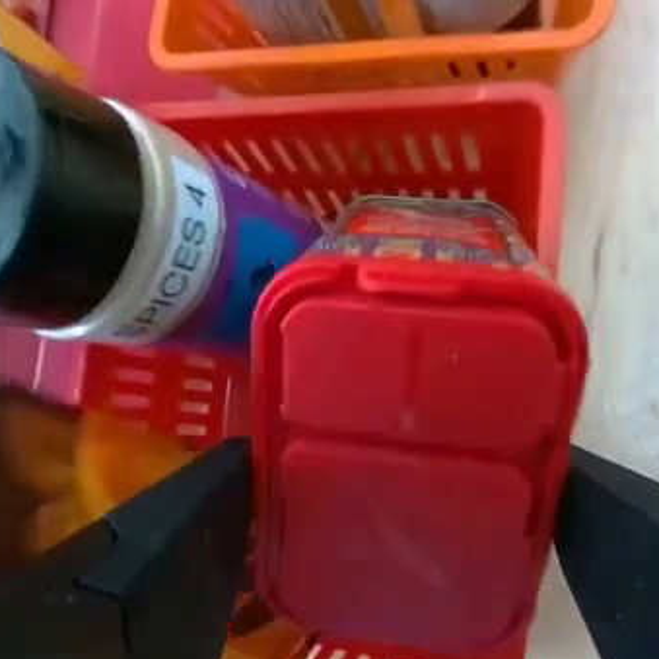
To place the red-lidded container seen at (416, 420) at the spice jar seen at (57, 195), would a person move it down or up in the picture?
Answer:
up
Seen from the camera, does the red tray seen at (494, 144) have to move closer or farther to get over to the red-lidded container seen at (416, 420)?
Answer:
closer
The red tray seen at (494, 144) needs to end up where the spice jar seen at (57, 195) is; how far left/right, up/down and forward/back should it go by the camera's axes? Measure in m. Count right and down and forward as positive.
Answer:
(-0.079, 0.024, -0.048)
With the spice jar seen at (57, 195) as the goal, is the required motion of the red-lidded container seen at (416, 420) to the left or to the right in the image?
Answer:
left
